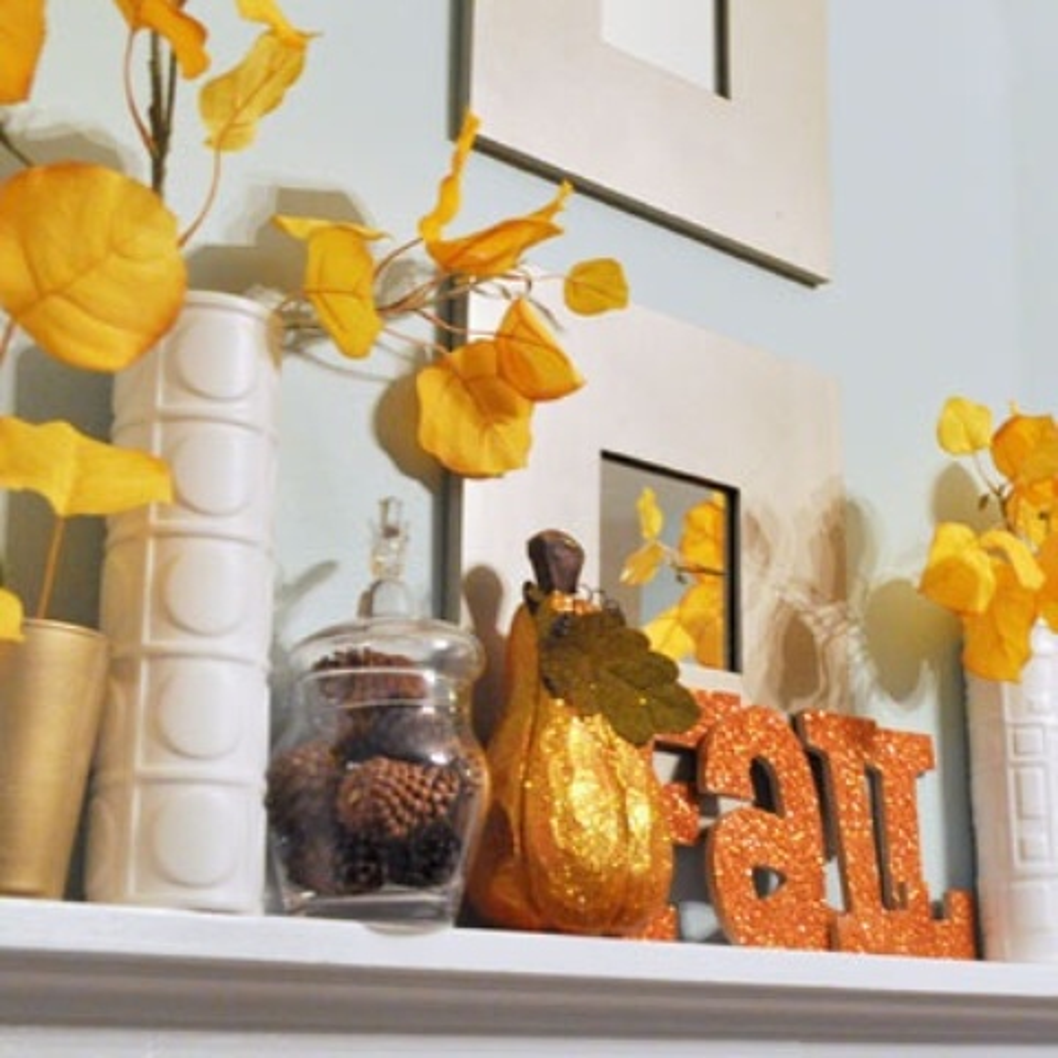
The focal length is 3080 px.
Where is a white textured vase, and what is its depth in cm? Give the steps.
Location: (192, 624)
Edges: (170, 907), (214, 294)
Apparent size = √((214 − 170)² + (907 − 294)²) = 615 px
Actual size ≈ 28.9 cm
Depth = focal length × actual size ÷ apparent size = 3080 × 28.9 ÷ 615 = 144.7 cm
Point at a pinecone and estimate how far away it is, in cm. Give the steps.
Location: (395, 796)
Edges: (338, 805), (459, 785)
Apparent size = √((459 − 338)² + (805 − 785)²) = 123 px
Actual size ≈ 5.8 cm
Depth = focal length × actual size ÷ apparent size = 3080 × 5.8 ÷ 123 = 145.2 cm
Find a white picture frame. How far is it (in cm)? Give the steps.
Location: (682, 435)
Edges: (470, 320), (840, 554)
Apparent size = √((840 − 470)² + (554 − 320)²) = 438 px
Actual size ≈ 26.2 cm
Depth = focal length × actual size ÷ apparent size = 3080 × 26.2 ÷ 438 = 184.2 cm
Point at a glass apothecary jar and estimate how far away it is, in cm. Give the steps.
Location: (378, 772)
Edges: (362, 920), (397, 618)
Apparent size = √((397 − 362)² + (920 − 618)²) = 304 px
Actual size ≈ 14.6 cm
Depth = focal length × actual size ÷ apparent size = 3080 × 14.6 ÷ 304 = 147.9 cm
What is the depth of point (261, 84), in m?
1.53
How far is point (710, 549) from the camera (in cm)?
183.6
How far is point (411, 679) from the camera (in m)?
1.50
